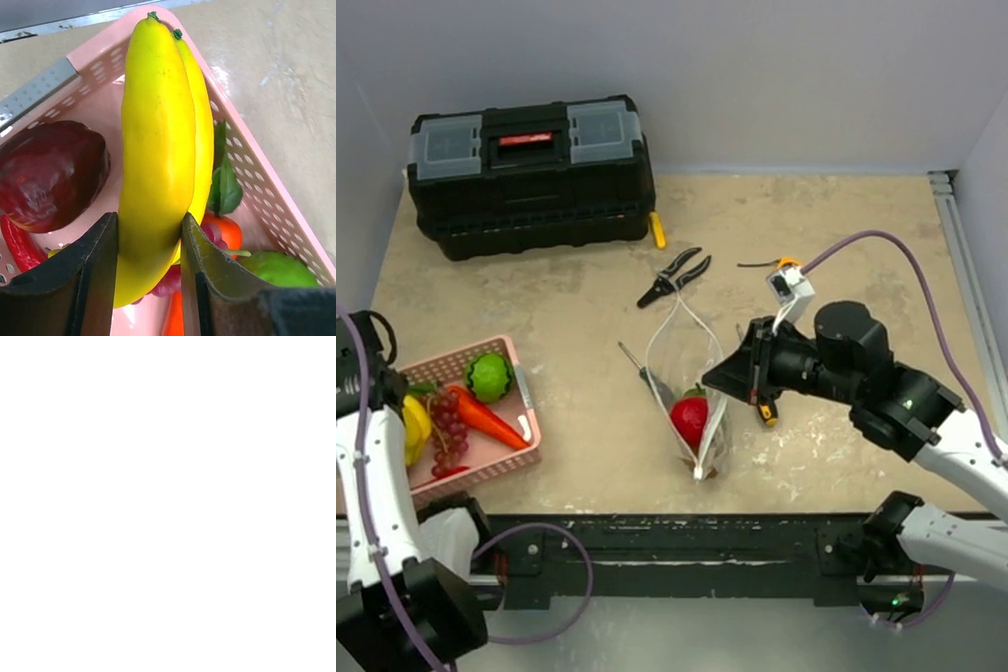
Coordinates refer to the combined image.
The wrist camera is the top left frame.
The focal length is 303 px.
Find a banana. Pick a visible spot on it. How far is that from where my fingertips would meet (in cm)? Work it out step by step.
Where the fingertips would meet: pixel (150, 219), depth ≈ 14.8 cm
Banana: pixel (159, 126), depth ≈ 11.5 cm
Ahead = object depth - fingertip depth = 11.5 - 14.8 = -3.3 cm
Right of the fingertips ≈ 0.5 cm
Down from the fingertips ≈ -4.1 cm
Total distance = sqrt(ahead^2 + right^2 + down^2) = sqrt((-3.3)^2 + 0.5^2 + (-4.1)^2) = 5.3 cm
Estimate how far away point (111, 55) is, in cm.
18.5
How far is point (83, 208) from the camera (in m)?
0.211
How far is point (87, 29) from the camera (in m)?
0.249
